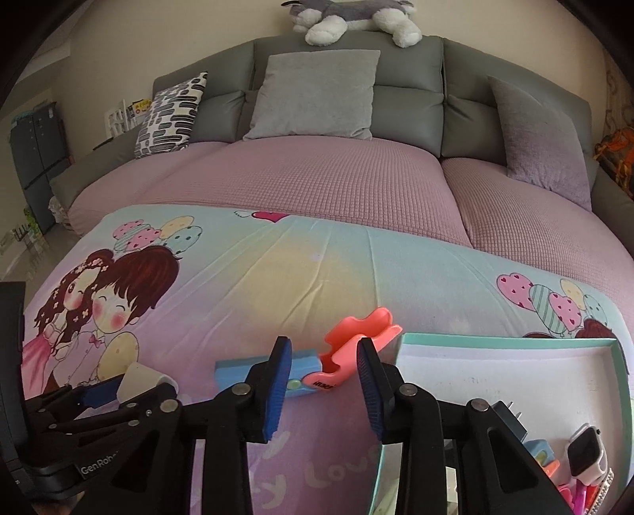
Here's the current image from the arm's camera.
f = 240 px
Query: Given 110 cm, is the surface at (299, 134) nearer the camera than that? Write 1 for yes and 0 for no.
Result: 1
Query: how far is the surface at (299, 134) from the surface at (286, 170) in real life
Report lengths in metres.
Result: 0.285 m.
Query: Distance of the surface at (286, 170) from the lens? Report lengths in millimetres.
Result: 440 mm.
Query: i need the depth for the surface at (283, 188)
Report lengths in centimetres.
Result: 39.2 cm.
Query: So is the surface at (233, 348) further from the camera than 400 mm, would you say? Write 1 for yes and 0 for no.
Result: 0
